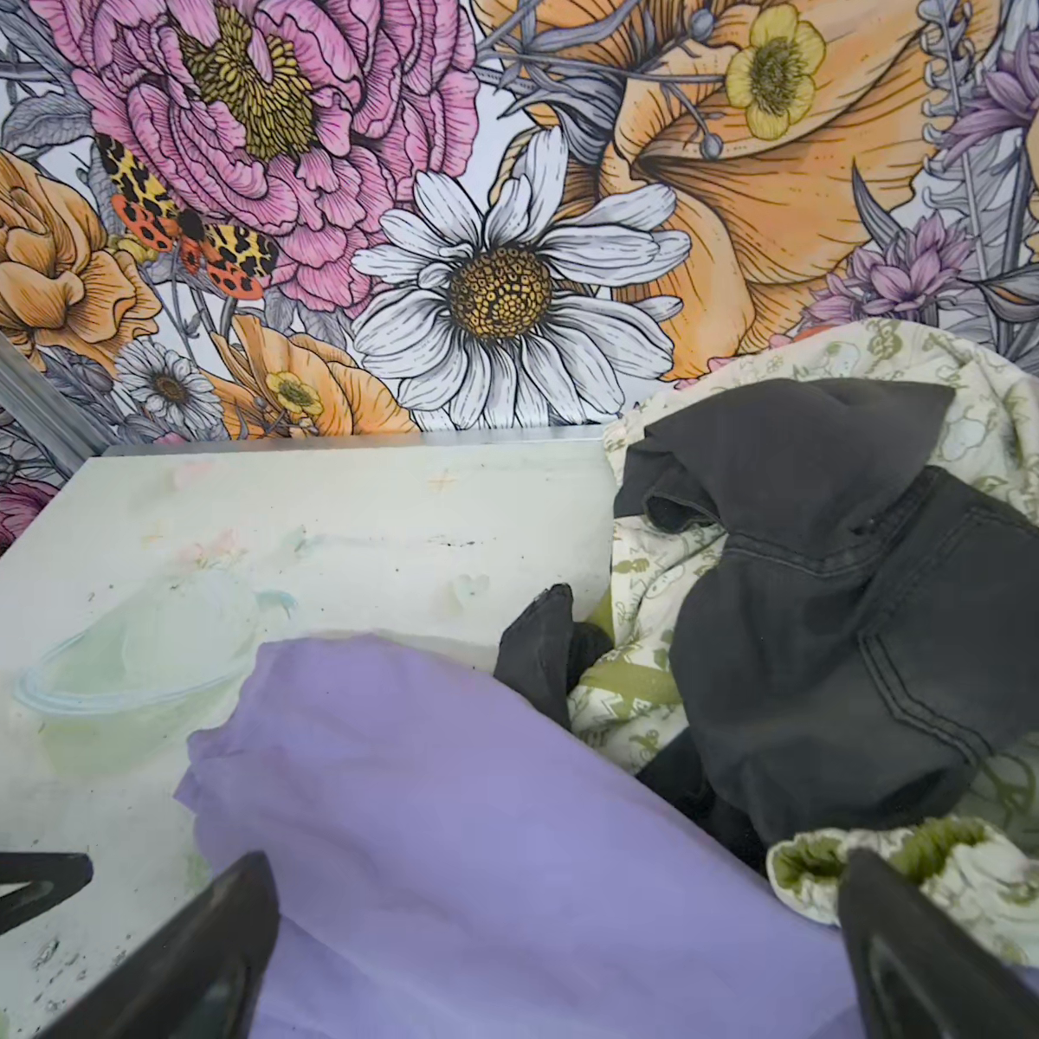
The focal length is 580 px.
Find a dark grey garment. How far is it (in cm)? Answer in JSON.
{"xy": [898, 629], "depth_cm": 27.2}
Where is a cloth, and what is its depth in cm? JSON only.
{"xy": [1002, 445], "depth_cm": 37.6}
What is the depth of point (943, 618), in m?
0.27
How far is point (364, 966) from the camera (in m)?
0.29
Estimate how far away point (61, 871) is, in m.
0.23
